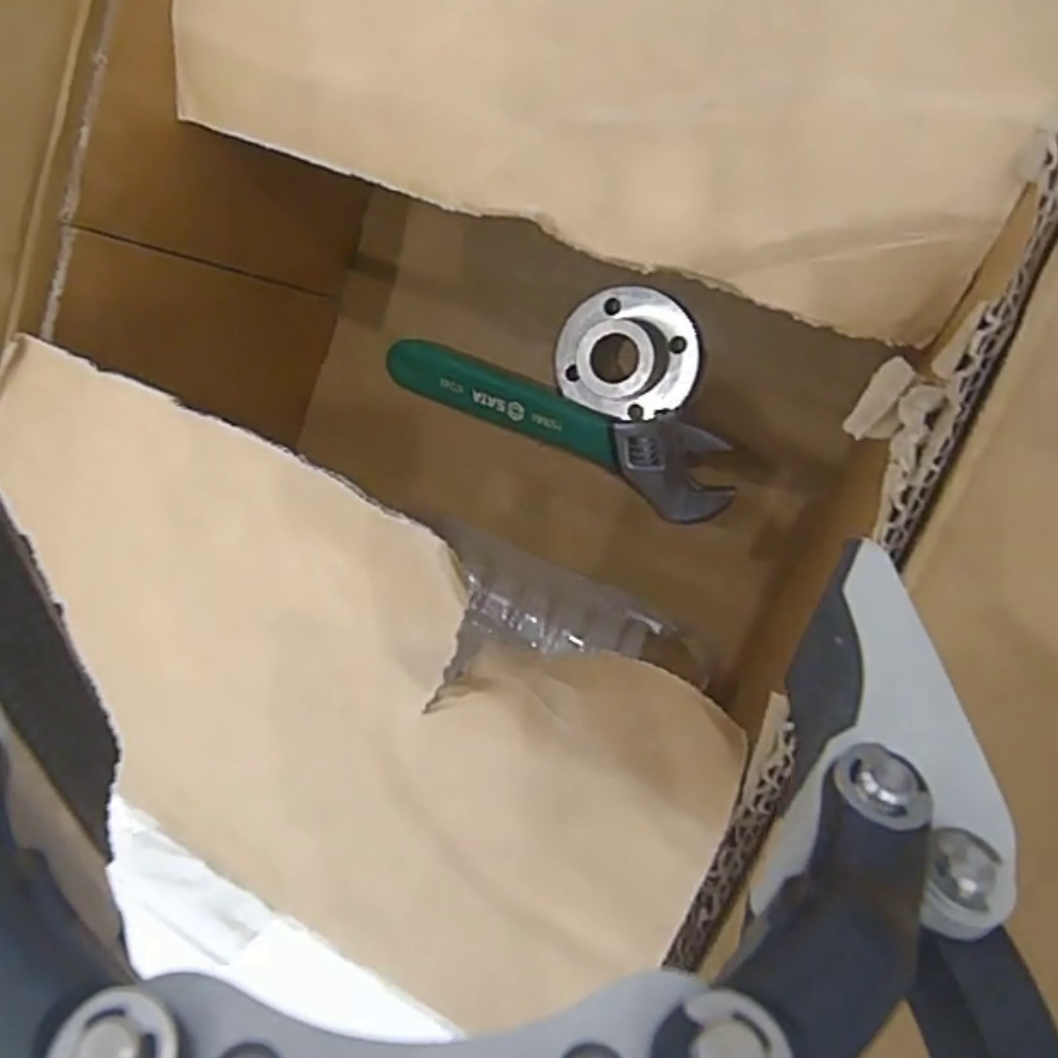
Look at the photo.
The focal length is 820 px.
(1) So if the round metal flange at (633,357) were to go to where the green-handled wrench at (647,451) is, what's that move in the camera's left/right, up/down and forward/back?
Solution: 3 mm to the right / 37 mm down / 8 mm back
(2) If the gripper fingers can only open to 30 mm, is the round metal flange too wide to fit between them? Return a boolean.
Solution: true
